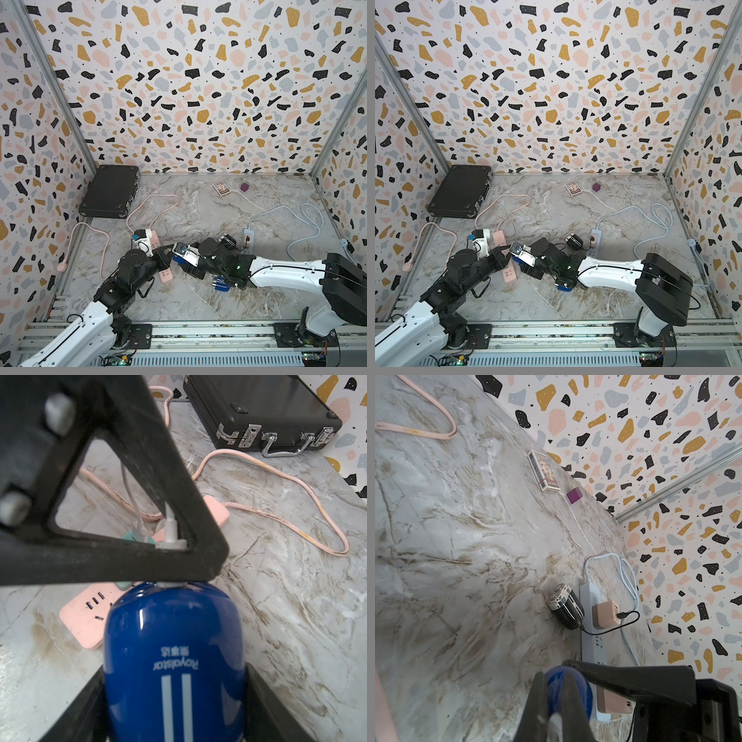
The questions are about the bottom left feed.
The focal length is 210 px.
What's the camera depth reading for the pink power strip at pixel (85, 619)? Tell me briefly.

Approximately 17.7 cm.

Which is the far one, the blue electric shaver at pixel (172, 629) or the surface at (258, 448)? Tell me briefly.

It's the surface at (258, 448).

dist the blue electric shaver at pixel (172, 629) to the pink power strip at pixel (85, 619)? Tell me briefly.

13.7 cm

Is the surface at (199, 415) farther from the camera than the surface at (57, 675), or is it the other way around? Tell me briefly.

It would be the surface at (199, 415).

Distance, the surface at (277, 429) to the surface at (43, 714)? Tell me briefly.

They're about 49.6 cm apart.

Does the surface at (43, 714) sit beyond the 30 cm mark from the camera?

No

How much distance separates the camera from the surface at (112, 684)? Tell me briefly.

Estimated at 7.4 cm.

